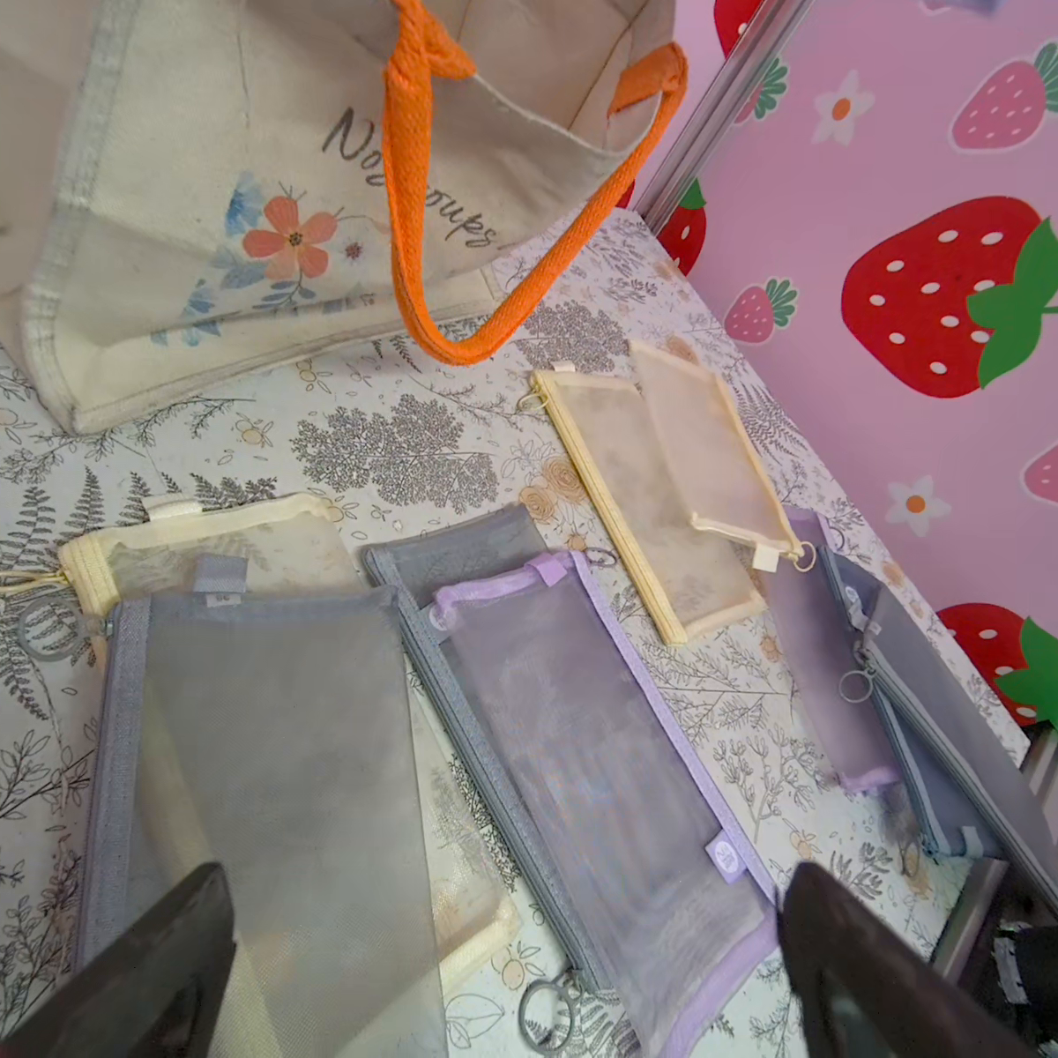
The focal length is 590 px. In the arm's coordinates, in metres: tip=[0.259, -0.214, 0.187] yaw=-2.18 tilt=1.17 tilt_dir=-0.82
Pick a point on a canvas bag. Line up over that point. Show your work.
Canvas bag: pixel (198, 200)
Going straight down, the gripper lands at: (308, 967)
Gap right in the image ≈ -0.112 m
Gap up in the image ≈ 0.228 m
Image right, in the arm's axes = (cos(yaw), sin(yaw)) = (cos(-2.18), sin(-2.18)) = (-0.572, -0.820)
Image up, in the arm's axes = (-sin(yaw), cos(yaw)) = (0.820, -0.572)
Move = gap right × image right + gap up × image up = -0.112 × (-0.572, -0.820) + 0.228 × (0.820, -0.572) = (0.251, -0.039) m
Target = tip + move = (0.259, -0.214) + (0.251, -0.039) = (0.510, -0.253) m
Distance to move = √(0.251² + (-0.039)²) = 0.254 m
Lined up before the move (within 0.02 m)? 0.254 ≥ 0.02, so no
